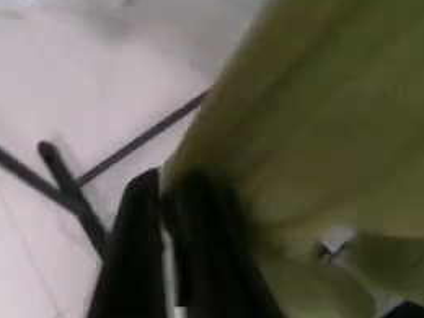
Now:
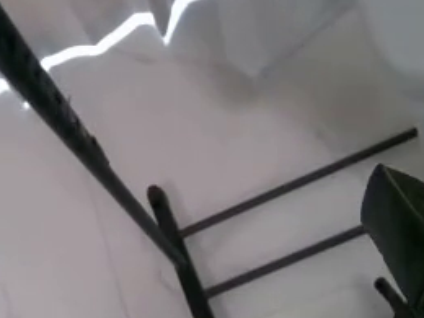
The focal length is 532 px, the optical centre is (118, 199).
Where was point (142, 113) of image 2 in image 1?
[20, 70]
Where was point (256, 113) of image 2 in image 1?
[131, 51]
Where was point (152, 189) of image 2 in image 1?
[42, 145]
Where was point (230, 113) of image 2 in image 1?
[106, 56]
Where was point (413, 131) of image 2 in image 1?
hidden
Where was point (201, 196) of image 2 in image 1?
[93, 142]
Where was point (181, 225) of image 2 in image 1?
[77, 175]
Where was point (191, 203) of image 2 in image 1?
[83, 151]
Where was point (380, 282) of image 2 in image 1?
hidden
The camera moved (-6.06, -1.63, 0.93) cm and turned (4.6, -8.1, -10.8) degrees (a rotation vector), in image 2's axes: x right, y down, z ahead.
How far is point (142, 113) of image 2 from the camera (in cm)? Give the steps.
Same point in image 1: (20, 70)
Lens distortion: small
Corrected for the turn = (20, 70) rotated by (-4.6, 8.1, 10.8) degrees = (118, 107)
Disparity in x = 118 - 142 = -24 px
Pixels from centre = 118 - 118 = 0 px
Depth = (focal length * move right - pixels from centre * move ahead) / disparity = (532 * (-6.06) - 0 * 0.93) / (-24) = (-3223.92 - 0) / (-24) = -3223.92 / (-24) = 134.3 cm
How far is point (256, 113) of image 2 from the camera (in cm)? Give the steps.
Same point in image 1: (131, 51)
Lens distortion: small
Corrected for the turn = (131, 51) rotated by (-4.6, 8.1, 10.8) degrees = (229, 106)
Disparity in x = 229 - 256 = -27 px
Pixels from centre = 229 - 118 = 111 px
Depth = (focal length * move right - pixels from centre * move ahead) / disparity = (532 * (-6.06) - 111 * 0.93) / (-27) = (-3223.92 - 103.23) / (-27) = -3327.15 / (-27) = 123.2 cm
